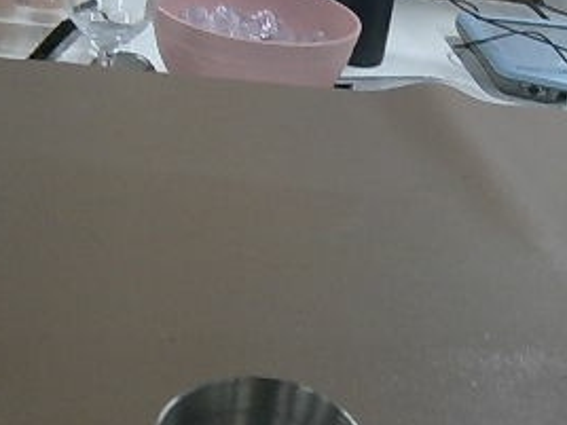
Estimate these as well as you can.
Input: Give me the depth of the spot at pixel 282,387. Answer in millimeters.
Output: 238 millimeters
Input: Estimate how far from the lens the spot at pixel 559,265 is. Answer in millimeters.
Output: 551 millimeters
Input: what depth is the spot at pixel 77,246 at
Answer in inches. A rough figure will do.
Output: 20 inches
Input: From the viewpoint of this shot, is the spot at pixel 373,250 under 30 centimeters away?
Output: nope
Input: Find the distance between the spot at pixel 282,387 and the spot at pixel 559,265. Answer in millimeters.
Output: 350 millimeters
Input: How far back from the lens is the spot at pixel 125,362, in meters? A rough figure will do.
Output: 0.42 meters
